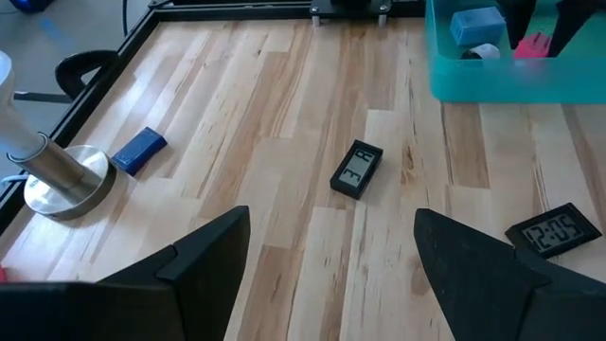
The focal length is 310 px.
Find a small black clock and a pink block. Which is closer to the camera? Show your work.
Small black clock: at (559, 230), depth ≈ 26.6 cm
Pink block: at (533, 46), depth ≈ 36.5 cm
Depths: 26.6 < 36.5
Closer: small black clock
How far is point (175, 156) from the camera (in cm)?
38.9
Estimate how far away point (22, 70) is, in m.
2.08
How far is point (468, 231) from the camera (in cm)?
8.4
